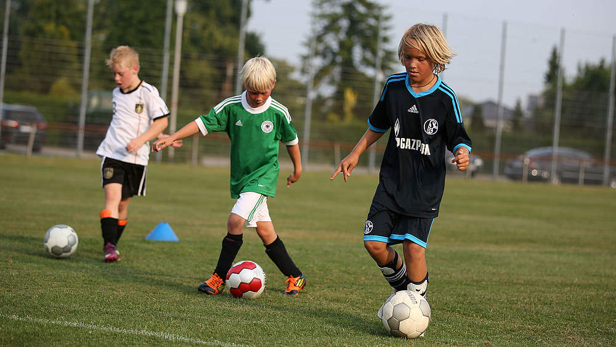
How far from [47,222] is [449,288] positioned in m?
5.51

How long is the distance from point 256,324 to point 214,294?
102 cm

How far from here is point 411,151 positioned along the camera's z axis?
4.17 m

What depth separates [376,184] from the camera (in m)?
21.6

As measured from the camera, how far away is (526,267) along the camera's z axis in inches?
286

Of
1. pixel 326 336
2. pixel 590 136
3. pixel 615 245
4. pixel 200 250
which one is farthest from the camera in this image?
pixel 590 136

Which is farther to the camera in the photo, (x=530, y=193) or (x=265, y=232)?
(x=530, y=193)

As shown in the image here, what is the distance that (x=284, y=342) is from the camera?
11.9 ft

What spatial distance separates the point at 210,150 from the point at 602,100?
19.2m

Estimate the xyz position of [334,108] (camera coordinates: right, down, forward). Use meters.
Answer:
(1.20, -2.97, 29.11)

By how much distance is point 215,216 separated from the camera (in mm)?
10703

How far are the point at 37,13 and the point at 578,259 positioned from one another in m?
37.8

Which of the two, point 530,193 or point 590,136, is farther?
point 590,136

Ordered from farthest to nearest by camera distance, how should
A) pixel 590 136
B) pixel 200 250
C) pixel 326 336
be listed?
pixel 590 136 > pixel 200 250 > pixel 326 336

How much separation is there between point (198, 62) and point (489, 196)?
14.2 m

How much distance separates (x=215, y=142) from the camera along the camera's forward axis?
2620 cm

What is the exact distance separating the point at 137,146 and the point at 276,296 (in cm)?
205

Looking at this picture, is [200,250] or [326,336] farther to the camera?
[200,250]

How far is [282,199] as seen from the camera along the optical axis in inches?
567

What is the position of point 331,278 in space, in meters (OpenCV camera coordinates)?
(0.22, 0.98, 5.93)

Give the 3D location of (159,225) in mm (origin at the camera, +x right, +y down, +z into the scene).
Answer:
(-1817, 632, 7746)

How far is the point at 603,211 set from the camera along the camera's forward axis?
52.4 feet

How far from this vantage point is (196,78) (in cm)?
2691
